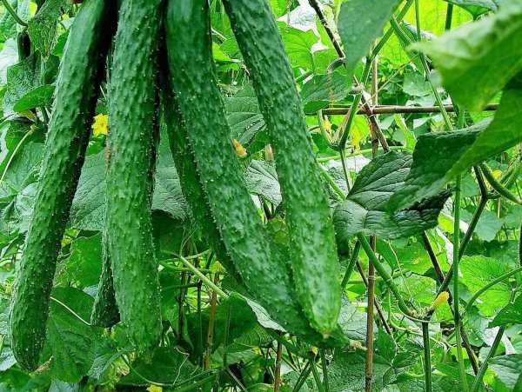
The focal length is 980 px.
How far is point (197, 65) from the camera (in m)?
0.974
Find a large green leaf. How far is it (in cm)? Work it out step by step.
Position in the image: (378, 199)
Edge pixels: (333, 217), (448, 193)
Span in pixels = √((448 - 333)² + (217 - 193)²) = 117 px
True span ≈ 13.2 cm
Distance = focal length × true span / span in pixels = 980 × 13.2 / 117 = 110.6 cm
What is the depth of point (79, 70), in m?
1.024
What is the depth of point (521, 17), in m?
0.679
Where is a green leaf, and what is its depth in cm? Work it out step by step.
Position in the image: (97, 191)
Edge pixels: (73, 200), (178, 182)
Span in pixels = √((178 - 73)² + (200 - 182)²) = 107 px
True span ≈ 13.8 cm
Distance = focal length × true span / span in pixels = 980 × 13.8 / 107 = 126.4 cm
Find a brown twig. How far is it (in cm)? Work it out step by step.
Position in the image: (395, 109)
Edge pixels: (324, 109), (498, 106)
Span in pixels = √((498 - 324)² + (109 - 106)²) = 174 px
True span ≈ 23.1 cm
Distance = focal length × true span / span in pixels = 980 × 23.1 / 174 = 130.1 cm
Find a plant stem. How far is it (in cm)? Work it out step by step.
Position in the image: (384, 275)
Edge pixels: (358, 234), (411, 316)
Span in pixels = √((411 - 358)² + (316 - 234)²) = 98 px
True span ≈ 11.5 cm
Distance = focal length × true span / span in pixels = 980 × 11.5 / 98 = 115.0 cm
